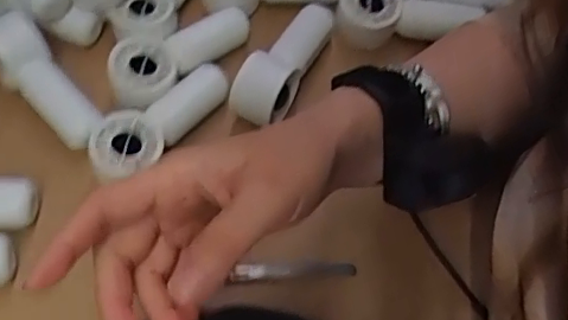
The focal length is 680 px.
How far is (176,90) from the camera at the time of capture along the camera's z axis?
0.462m

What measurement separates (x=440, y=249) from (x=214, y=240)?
0.718 feet

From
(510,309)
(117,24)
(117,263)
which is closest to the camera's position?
(117,263)

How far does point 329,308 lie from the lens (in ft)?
1.407

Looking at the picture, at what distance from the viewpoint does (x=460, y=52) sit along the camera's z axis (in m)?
0.407

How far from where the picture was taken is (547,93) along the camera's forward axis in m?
0.401

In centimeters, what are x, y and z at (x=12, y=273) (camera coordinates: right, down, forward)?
(-16.6, 6.9, 41.0)

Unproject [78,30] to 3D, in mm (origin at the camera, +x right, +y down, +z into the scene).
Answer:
(-152, -96, 495)

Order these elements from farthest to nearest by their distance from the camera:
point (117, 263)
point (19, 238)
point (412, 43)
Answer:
point (412, 43), point (19, 238), point (117, 263)

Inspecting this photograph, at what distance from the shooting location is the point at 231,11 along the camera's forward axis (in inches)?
19.92

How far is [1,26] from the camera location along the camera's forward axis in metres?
0.444

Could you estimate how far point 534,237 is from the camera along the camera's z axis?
31.7cm

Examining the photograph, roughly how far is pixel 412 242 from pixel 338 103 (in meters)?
0.141

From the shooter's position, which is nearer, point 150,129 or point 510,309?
point 510,309

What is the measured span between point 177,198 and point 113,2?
0.261m

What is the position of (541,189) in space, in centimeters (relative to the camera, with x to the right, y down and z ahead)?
(12.2, 1.4, 32.4)

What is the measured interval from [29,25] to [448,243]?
315mm

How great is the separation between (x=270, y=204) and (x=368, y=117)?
0.283 feet

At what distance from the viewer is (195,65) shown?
483 millimetres

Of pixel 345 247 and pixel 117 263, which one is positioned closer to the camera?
pixel 117 263

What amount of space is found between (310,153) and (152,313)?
96mm

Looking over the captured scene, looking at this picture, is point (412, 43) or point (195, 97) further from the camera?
point (412, 43)

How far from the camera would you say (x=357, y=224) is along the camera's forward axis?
435 millimetres
